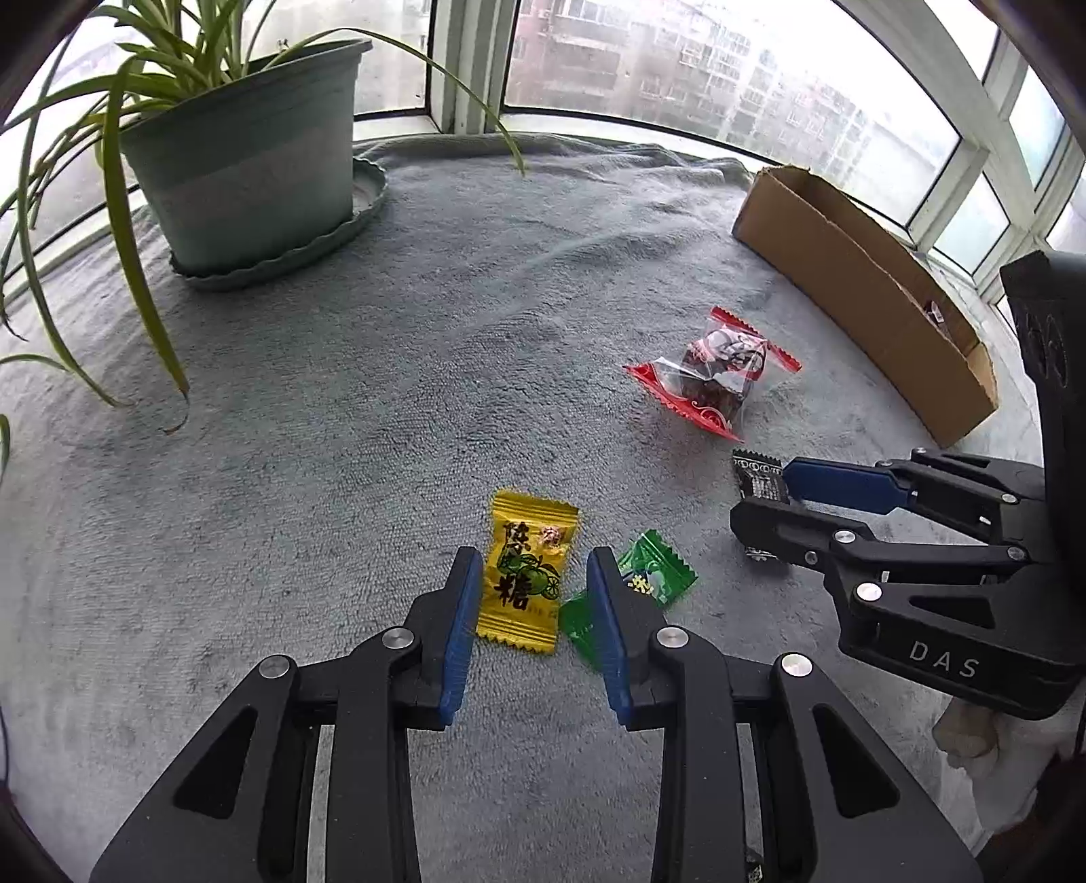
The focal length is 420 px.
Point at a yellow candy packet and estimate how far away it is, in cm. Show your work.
Position in the image: (533, 532)
Endpoints: (511, 643), (537, 498)
Size in pixels = √((537 − 511)² + (643 − 498)²) = 147 px
Physical size ≈ 4.6 cm
Distance from the camera = focal length × physical size ÷ size in pixels = 420 × 4.6 ÷ 147 = 13.1 cm
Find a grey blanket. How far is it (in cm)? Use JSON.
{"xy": [446, 363], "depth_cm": 16.4}
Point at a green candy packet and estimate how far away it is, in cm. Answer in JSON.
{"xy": [650, 565], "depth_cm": 13.2}
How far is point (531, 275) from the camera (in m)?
0.197
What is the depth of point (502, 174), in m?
0.258
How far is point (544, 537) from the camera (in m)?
0.127
